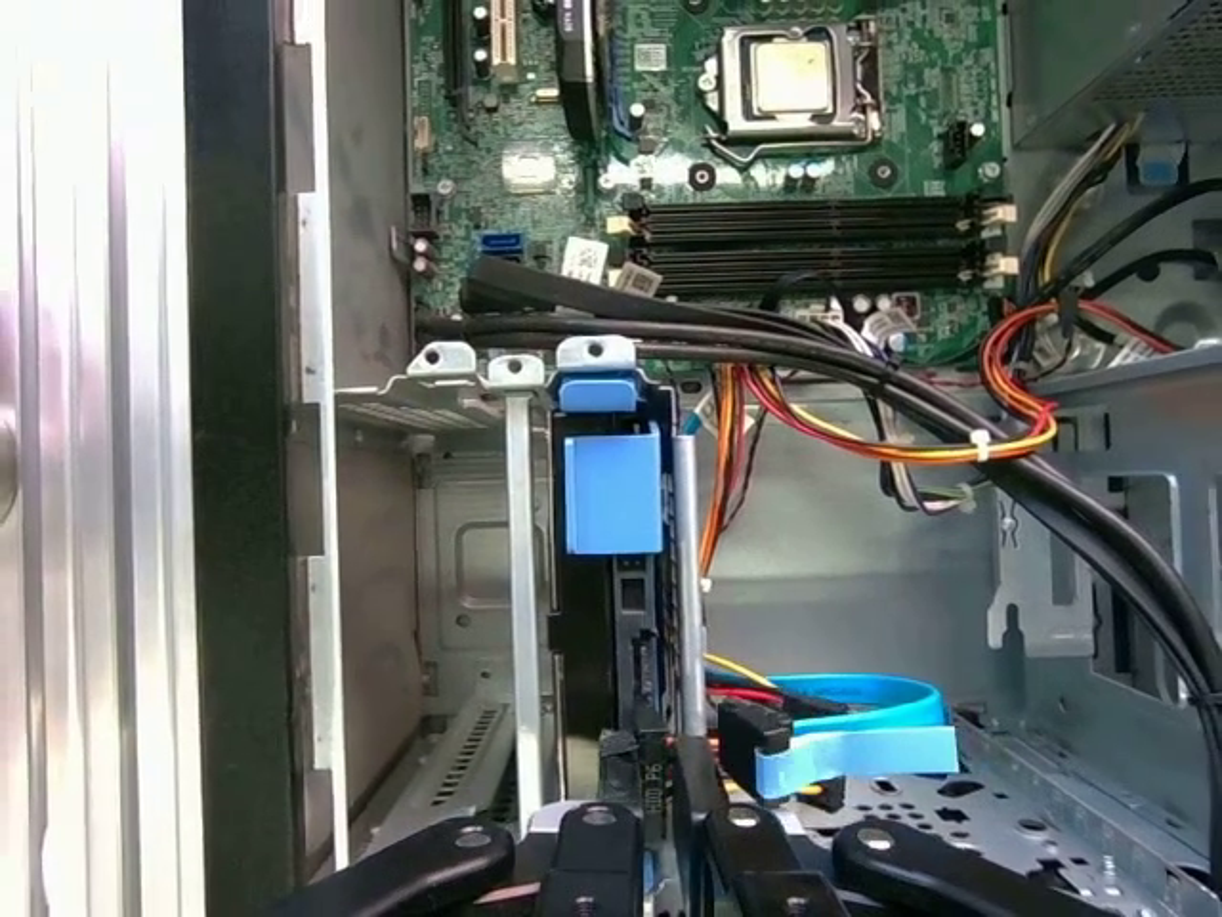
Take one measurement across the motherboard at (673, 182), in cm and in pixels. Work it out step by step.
Physical size: about 24.4 cm
Edge pixels: (409, 182), (1003, 182)
Size in the image = 1003 - 409 = 594 px
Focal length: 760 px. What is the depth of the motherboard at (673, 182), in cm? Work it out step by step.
Depth = focal length * physical size / size in the image = 760 * 24.4 / 594 = 31.2 cm
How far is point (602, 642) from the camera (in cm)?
17.0
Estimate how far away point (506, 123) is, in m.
0.310
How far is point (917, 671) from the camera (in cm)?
32.0
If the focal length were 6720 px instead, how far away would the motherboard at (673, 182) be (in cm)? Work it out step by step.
Depth = focal length * physical size / size in the image = 6720 * 24.4 / 594 = 276.0 cm
